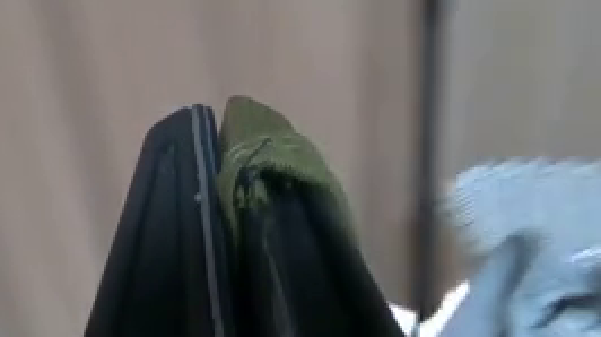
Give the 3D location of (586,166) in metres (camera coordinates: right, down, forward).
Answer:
(0.360, -0.004, 1.040)

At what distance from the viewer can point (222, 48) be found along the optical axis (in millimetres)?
930

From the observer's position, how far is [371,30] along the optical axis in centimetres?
102.0

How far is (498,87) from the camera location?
1197mm

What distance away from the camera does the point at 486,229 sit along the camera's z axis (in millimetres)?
1074

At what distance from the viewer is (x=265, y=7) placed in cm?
94.2

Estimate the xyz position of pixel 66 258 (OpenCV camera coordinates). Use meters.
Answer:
(-0.327, 0.125, 0.981)

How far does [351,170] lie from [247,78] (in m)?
0.253

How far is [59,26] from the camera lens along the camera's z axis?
80.9 centimetres

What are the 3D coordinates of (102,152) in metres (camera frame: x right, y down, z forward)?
(-0.260, -0.022, 0.926)

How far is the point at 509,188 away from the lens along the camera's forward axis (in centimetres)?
106.3

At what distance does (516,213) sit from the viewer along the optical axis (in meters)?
1.077

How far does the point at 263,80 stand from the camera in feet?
3.261
